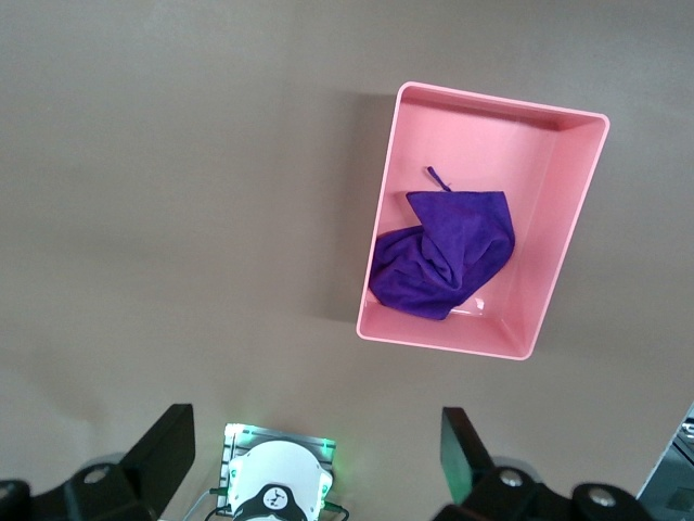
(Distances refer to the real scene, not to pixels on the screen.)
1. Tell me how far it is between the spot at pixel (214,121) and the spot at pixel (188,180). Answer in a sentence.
The 3D distance between the spot at pixel (214,121) and the spot at pixel (188,180) comes to 9.2 cm.
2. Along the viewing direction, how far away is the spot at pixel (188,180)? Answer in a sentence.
In camera coordinates, the spot at pixel (188,180) has a depth of 59.1 cm.
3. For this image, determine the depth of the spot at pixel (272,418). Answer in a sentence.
The spot at pixel (272,418) lies at roughly 73.2 cm from the camera.
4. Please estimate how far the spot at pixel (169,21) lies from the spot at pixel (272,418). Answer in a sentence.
A string stretched from the spot at pixel (169,21) to the spot at pixel (272,418) would measure 62.0 cm.
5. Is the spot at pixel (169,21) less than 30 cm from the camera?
No
